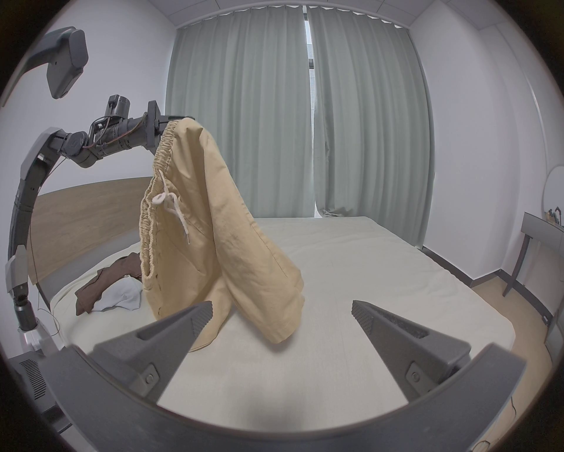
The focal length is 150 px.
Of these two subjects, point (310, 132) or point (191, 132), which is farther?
point (310, 132)

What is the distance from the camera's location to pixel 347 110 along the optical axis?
1097 millimetres

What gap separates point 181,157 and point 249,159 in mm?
1219

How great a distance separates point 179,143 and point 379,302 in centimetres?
65.3

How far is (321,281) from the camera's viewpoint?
537mm

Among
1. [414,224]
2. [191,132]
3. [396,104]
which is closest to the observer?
[191,132]

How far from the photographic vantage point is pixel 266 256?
0.234m

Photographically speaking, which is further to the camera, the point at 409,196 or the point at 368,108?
the point at 409,196

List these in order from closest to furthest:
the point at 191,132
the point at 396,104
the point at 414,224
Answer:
the point at 191,132, the point at 396,104, the point at 414,224

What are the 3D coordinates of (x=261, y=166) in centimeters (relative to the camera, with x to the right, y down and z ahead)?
(-18.9, -55.2, 134.8)

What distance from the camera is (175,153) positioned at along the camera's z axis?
22.1 cm

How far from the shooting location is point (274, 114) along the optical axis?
1.190 m

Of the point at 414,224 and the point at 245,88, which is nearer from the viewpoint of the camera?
the point at 245,88

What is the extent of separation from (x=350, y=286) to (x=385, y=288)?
13.3cm

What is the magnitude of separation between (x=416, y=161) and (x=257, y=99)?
1663 millimetres

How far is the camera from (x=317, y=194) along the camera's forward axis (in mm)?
1407

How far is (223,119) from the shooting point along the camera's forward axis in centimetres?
118.5

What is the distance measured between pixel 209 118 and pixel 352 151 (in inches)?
55.23

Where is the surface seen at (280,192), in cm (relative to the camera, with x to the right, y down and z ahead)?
(-1.0, -31.6, 142.7)

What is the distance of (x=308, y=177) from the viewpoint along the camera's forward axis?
1.355 meters

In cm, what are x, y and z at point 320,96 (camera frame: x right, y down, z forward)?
(35.2, -116.2, 108.7)

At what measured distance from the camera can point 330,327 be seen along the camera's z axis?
0.345m

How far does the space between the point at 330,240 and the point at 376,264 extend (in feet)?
1.066
